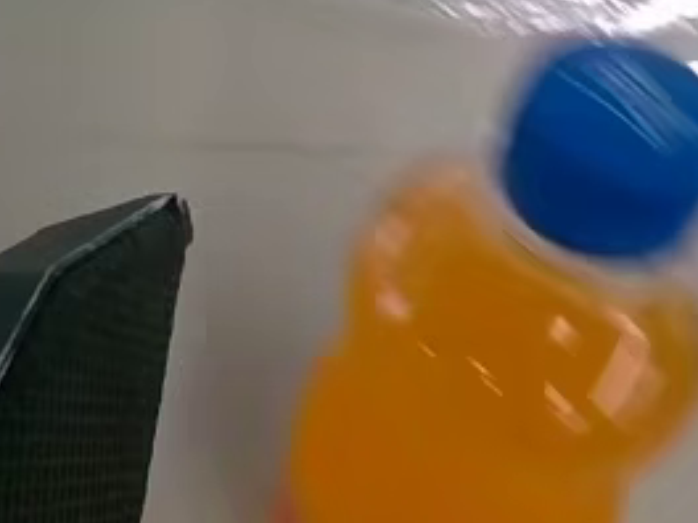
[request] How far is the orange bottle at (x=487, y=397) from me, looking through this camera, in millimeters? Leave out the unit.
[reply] 142
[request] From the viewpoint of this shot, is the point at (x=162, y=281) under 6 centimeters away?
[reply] No
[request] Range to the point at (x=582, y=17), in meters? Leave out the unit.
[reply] 0.371
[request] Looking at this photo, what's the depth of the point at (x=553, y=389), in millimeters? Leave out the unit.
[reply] 139
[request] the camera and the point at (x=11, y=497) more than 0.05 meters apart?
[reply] Yes
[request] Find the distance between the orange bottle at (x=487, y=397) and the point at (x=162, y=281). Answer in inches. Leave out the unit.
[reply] 2.3
